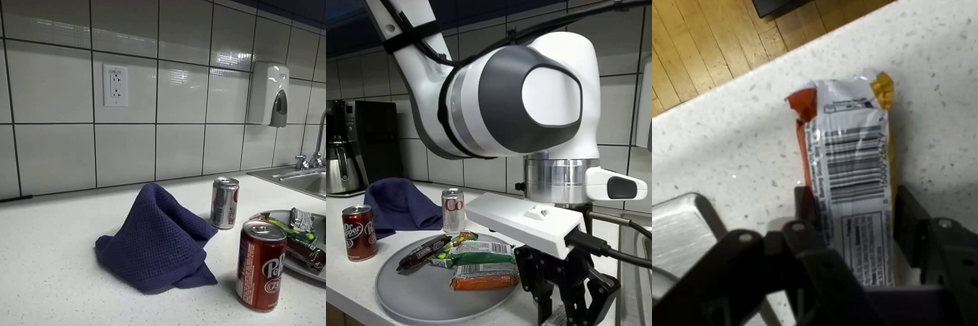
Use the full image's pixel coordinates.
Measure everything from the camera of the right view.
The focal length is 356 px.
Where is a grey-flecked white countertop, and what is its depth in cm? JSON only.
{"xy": [958, 58], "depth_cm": 15.8}
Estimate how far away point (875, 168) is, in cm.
15.0
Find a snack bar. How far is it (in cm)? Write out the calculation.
Location: (856, 160)
Endpoints: (805, 180), (893, 177)
Span in the image = √((893 − 805)² + (180 − 177)²) = 88 px
True span ≈ 3.8 cm
Depth = focal length × true span / span in the image = 356 × 3.8 / 88 = 15.4 cm
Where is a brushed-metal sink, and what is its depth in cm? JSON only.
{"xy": [682, 222], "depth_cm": 19.2}
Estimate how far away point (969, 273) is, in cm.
9.5
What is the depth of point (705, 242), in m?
0.193
